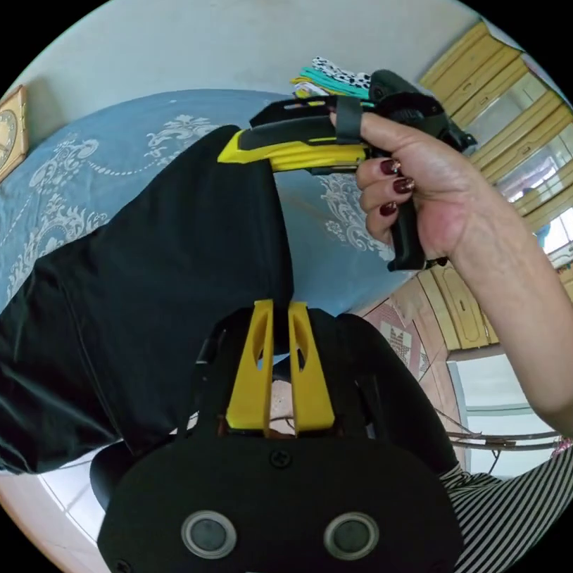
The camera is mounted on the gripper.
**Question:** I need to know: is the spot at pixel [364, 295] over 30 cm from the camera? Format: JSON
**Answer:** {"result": true}

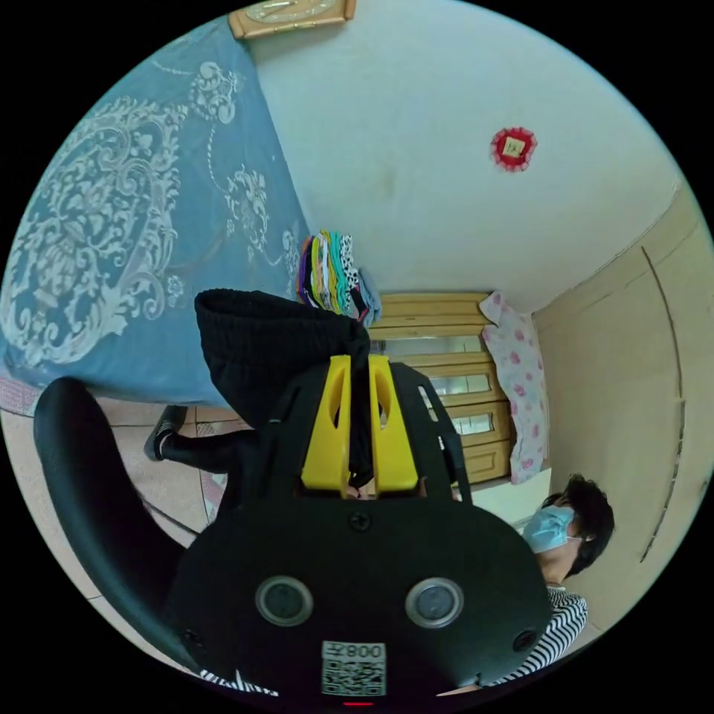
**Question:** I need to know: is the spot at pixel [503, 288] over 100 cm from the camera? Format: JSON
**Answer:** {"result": true}

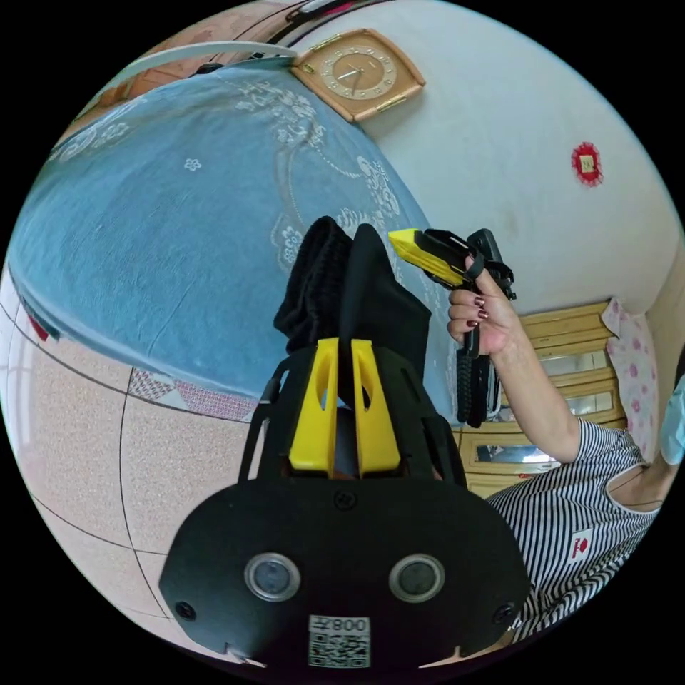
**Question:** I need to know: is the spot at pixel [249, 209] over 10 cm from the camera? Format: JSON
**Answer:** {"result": true}

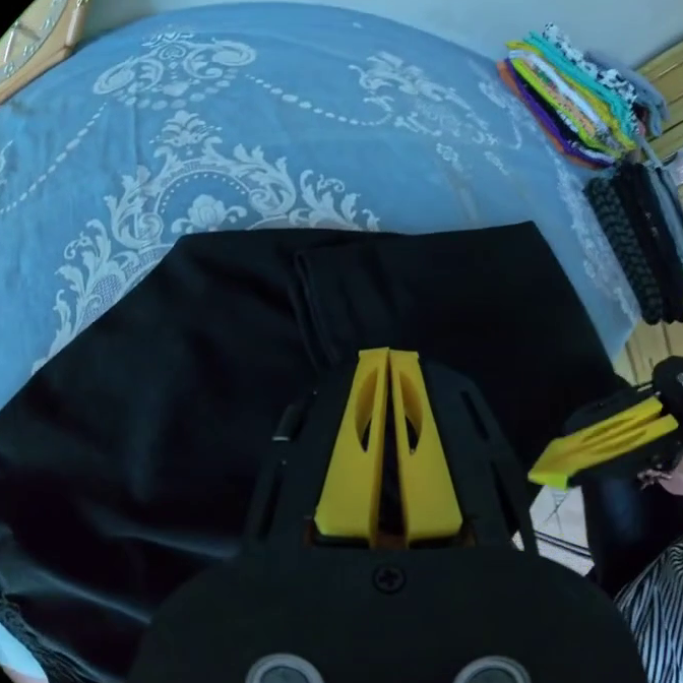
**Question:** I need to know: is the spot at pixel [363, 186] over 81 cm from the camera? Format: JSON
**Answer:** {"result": false}

